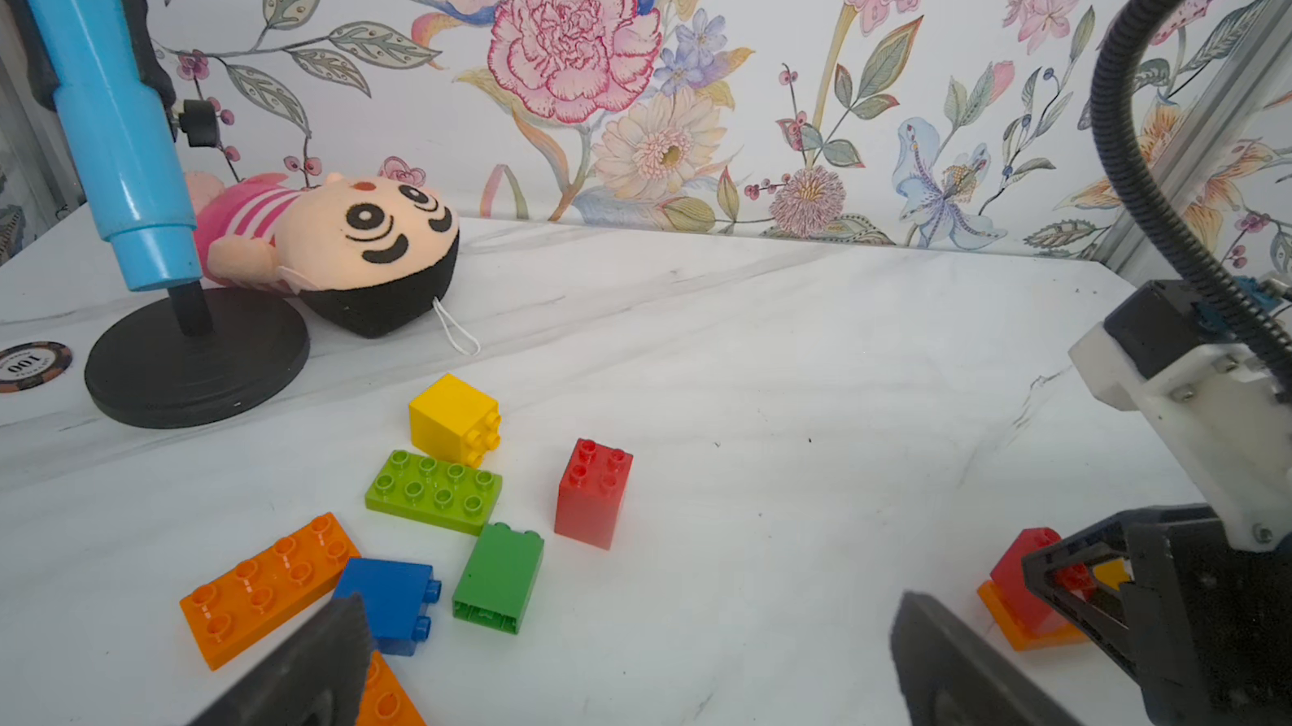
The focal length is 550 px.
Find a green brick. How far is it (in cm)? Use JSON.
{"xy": [425, 489], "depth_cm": 28.9}
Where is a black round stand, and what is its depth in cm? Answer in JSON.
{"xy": [203, 354], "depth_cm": 32.5}
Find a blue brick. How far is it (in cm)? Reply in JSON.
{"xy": [399, 587], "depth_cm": 24.2}
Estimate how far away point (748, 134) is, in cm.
58.1
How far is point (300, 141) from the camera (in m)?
0.510
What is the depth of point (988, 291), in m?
0.601
